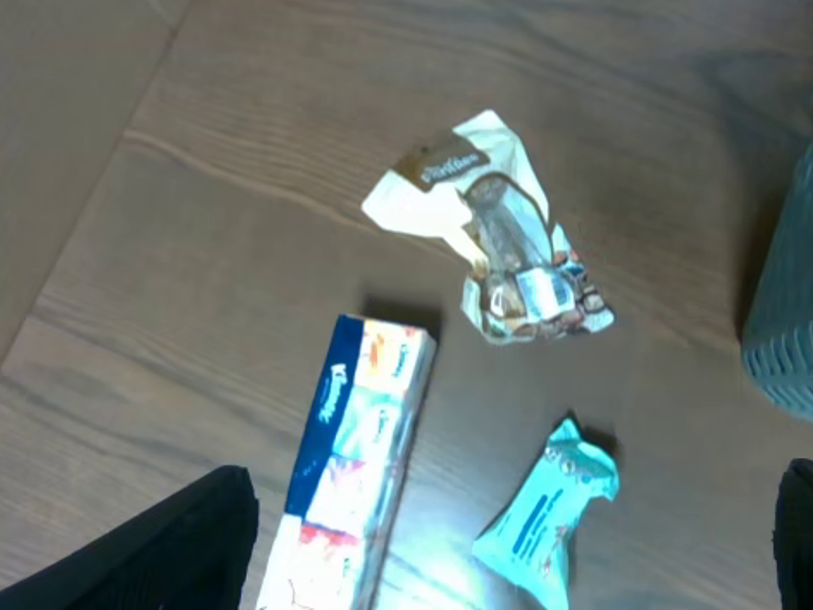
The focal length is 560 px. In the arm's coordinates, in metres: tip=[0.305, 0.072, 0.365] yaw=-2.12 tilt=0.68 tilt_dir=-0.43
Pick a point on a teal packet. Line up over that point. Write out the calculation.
Teal packet: pixel (519, 548)
Where the gripper would land: (511, 440)
Offset right in the image ≈ 0.006 m
Offset up in the image ≈ -0.077 m
Image right, in the arm's axes = (cos(yaw), sin(yaw)) = (cos(-2.12), sin(-2.12)) = (-0.522, -0.853)
Image up, in the arm's axes = (-sin(yaw), cos(yaw)) = (0.853, -0.522)
Move = offset right × image right + offset up × image up = 0.006 × (-0.522, -0.853) + (-0.077) × (0.853, -0.522) = (-0.069, 0.035) m
Target = tip + move = (0.305, 0.072) + (-0.069, 0.035) = (0.236, 0.107) m
Length of the move = √((-0.069)² + 0.035²) = 0.077 m
Lined up already (within 0.02 m)? 0.077 ≥ 0.02, so no
